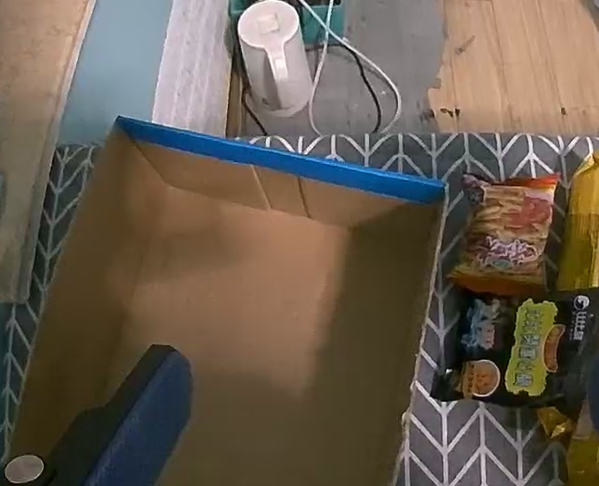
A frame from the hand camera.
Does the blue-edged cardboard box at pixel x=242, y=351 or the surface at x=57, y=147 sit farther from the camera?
The surface at x=57, y=147.

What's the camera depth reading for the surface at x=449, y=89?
1.212 m.

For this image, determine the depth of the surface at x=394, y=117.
1.206 m.

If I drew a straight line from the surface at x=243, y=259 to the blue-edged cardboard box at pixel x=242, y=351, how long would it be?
0.070 m.

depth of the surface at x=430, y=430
0.377 m.

